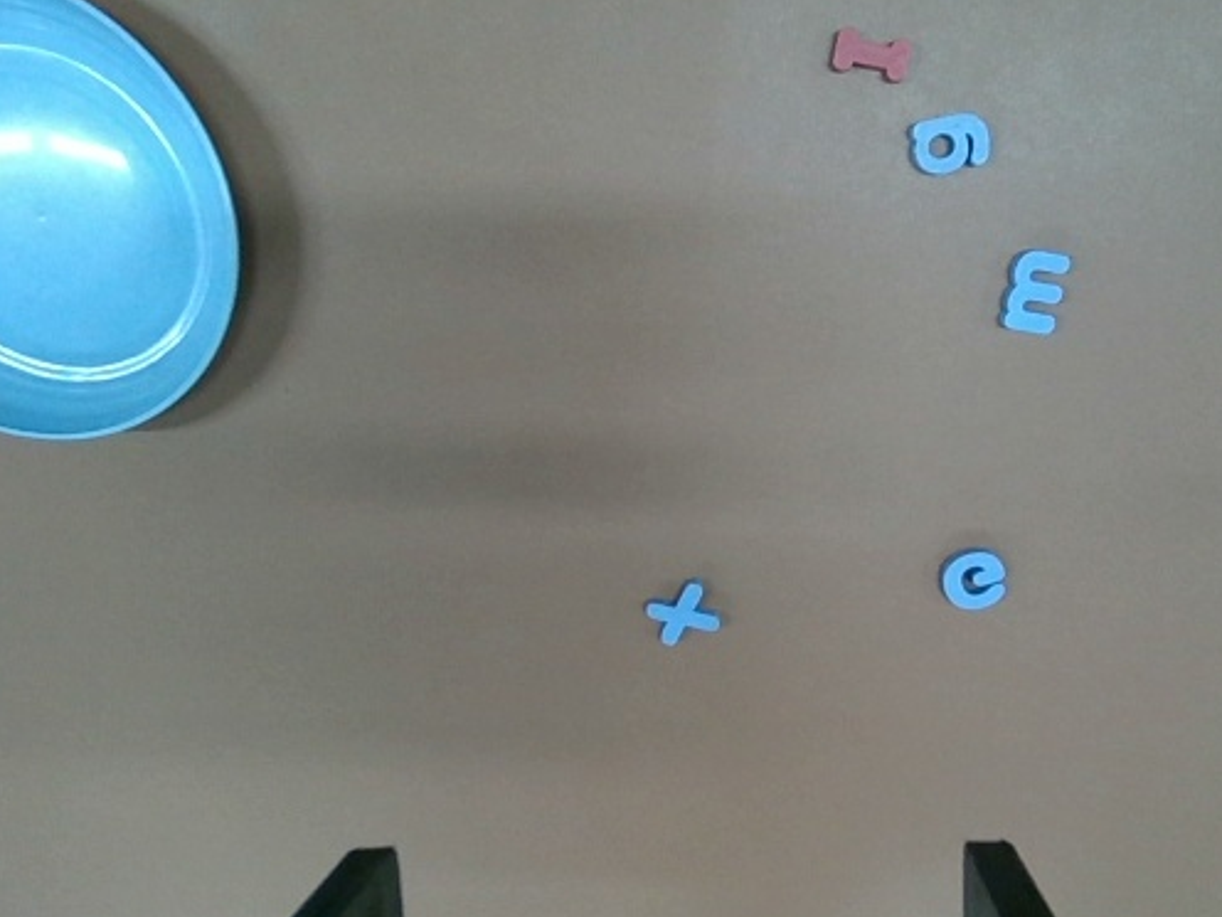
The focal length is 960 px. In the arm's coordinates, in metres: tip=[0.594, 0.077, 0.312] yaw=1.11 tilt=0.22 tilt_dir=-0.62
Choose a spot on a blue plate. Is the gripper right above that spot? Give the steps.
Blue plate: pixel (92, 198)
Spot straight below the gripper: (739, 419)
Offset right in the image ~ -0.292 m
Offset up in the image ~ 0.107 m
Image right, in the arm's axes = (cos(yaw), sin(yaw)) = (cos(1.11), sin(1.11)) = (0.445, 0.896)
Image up, in the arm's axes = (-sin(yaw), cos(yaw)) = (-0.896, 0.445)
Move = offset right * image right + offset up * image up = -0.292 * (0.445, 0.896) + 0.107 * (-0.896, 0.445) = (-0.226, -0.214) m
New position = tip + move = (0.594, 0.077) + (-0.226, -0.214) = (0.368, -0.137) m
Length of the move = sqrt((-0.226)**2 + (-0.214)**2) = 0.311 m
Lined up (within 0.02 m)? 0.311 >= 0.02, so no
